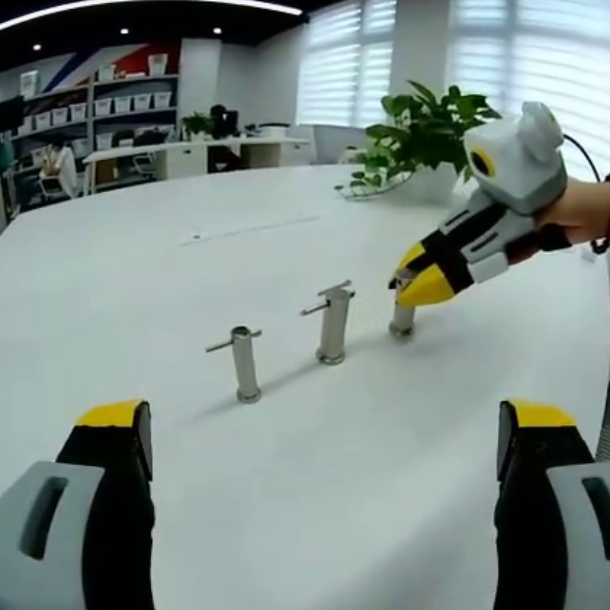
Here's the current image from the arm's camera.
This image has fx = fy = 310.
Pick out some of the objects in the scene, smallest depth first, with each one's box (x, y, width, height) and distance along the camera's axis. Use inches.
1. green potted plant: [338, 80, 163, 120], 29.2 in
2. white office desk: [83, 137, 226, 58], 100.1 in
3. green potted plant: [182, 112, 32, 27], 115.0 in
4. white storage bin: [71, 138, 21, 20], 136.3 in
5. white storage bin: [115, 96, 17, 17], 142.6 in
6. white storage bin: [148, 54, 20, 23], 144.6 in
7. white storage bin: [134, 93, 18, 17], 149.4 in

